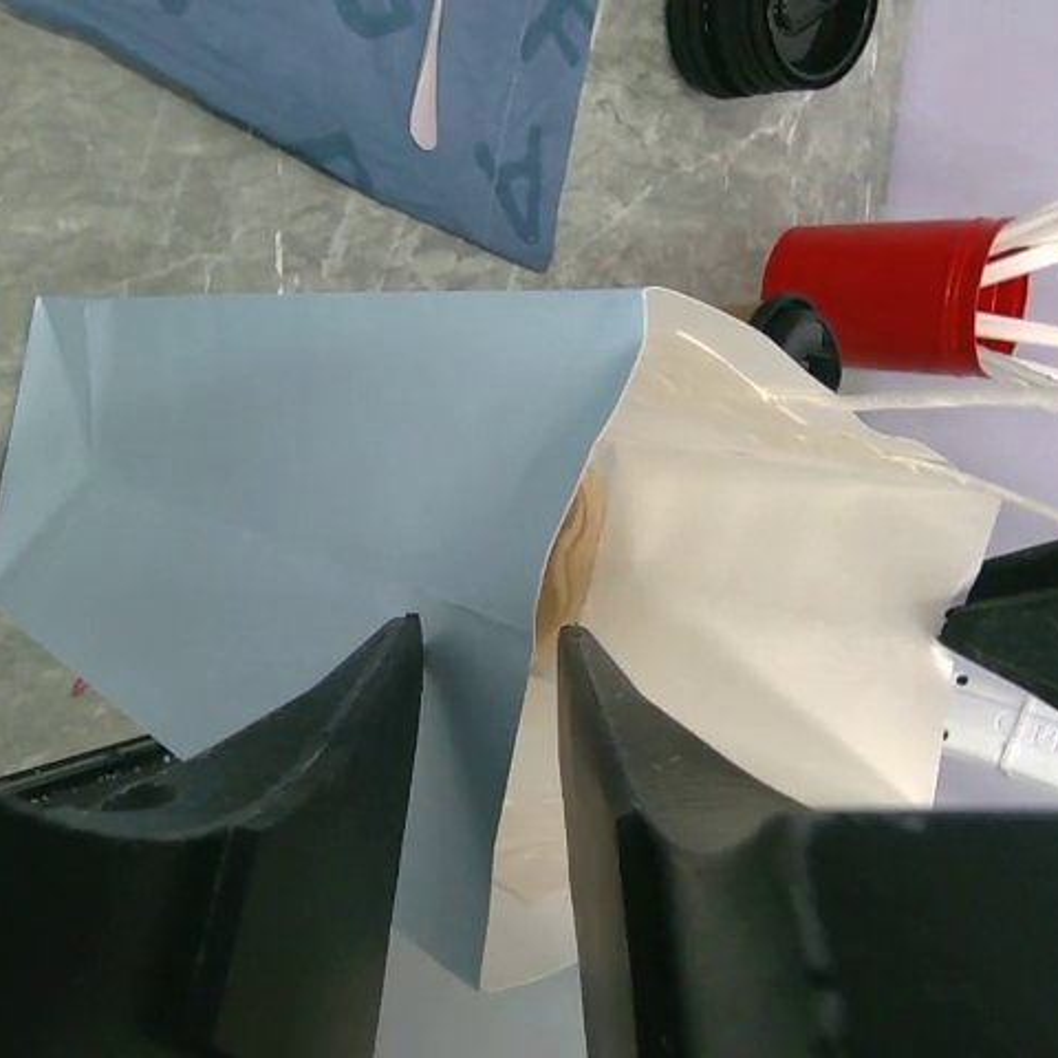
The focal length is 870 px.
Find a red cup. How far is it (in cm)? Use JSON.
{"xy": [900, 296], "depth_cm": 57.9}
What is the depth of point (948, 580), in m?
0.267
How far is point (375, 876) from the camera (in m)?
0.101
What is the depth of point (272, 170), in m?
0.360
